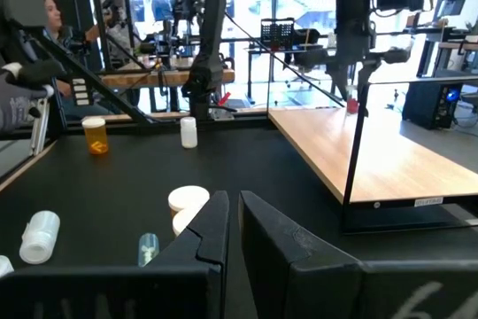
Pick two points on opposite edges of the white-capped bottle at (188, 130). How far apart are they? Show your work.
Physical span ≈ 6.6 cm
Opposite edges: (188, 117), (188, 147)
Span in the image = 147 − 117 = 30 px
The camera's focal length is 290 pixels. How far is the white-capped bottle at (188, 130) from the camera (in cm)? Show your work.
Depth = focal length × physical span / span in the image = 290 × 6.6 / 30 = 63.8 cm
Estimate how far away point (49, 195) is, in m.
0.47
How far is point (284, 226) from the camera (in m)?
0.07
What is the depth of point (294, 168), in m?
0.54
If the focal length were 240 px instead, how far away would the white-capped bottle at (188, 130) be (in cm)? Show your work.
Depth = focal length × physical span / span in the image = 240 × 6.6 / 30 = 52.8 cm
